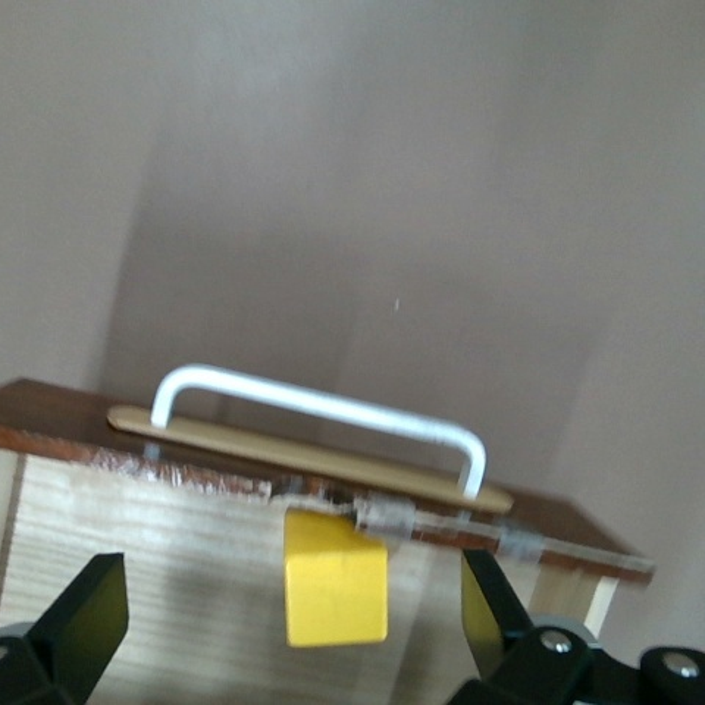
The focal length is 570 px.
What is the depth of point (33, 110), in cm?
36.9
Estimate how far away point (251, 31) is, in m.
0.369
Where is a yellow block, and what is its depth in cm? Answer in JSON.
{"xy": [334, 566], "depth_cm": 25.8}
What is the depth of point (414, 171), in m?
0.395
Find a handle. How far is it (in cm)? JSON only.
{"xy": [323, 404], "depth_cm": 27.2}
